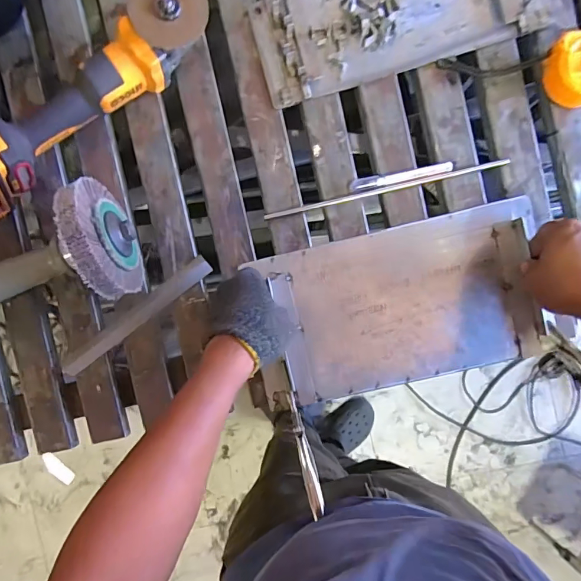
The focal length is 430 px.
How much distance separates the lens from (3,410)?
54.8 centimetres

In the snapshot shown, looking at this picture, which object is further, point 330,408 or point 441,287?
point 330,408

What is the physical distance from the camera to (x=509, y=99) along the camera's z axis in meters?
0.587

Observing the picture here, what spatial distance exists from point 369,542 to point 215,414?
17.6 cm

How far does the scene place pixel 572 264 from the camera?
1.496ft

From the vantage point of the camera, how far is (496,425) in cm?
142.1

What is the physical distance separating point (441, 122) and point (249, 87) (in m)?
0.251

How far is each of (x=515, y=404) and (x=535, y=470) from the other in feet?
0.767

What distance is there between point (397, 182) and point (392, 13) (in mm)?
203

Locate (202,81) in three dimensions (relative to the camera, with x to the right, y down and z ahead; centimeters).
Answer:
(-11.7, -27.1, 57.8)

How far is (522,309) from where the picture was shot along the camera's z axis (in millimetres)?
570

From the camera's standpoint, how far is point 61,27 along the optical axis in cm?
56.8

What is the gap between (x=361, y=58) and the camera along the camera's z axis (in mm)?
578

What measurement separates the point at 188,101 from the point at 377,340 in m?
0.400

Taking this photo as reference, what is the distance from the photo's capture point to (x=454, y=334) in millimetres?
575

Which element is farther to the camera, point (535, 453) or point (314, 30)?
point (535, 453)

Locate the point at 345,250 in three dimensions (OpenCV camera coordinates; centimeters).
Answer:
(7.0, -5.1, 57.7)

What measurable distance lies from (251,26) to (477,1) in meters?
0.286

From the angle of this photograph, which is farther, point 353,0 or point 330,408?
point 330,408

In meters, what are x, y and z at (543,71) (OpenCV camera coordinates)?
(0.315, -0.271, 0.594)

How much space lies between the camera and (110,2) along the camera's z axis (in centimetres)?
58.2
